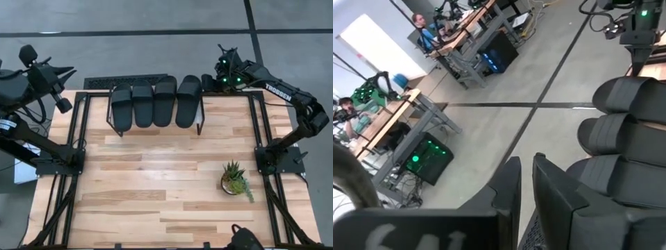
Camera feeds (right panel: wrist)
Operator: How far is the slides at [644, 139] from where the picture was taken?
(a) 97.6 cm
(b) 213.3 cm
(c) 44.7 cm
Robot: (c) 44.7 cm
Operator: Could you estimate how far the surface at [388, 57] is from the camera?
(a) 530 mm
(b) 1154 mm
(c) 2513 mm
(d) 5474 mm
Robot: (d) 5474 mm
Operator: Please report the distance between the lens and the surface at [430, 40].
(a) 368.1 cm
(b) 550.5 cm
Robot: (a) 368.1 cm
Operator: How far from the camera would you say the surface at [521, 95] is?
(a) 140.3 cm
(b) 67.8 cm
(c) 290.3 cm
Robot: (c) 290.3 cm
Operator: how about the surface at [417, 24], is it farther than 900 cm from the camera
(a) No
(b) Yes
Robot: (a) No
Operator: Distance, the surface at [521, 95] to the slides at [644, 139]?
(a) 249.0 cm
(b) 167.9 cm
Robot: (a) 249.0 cm
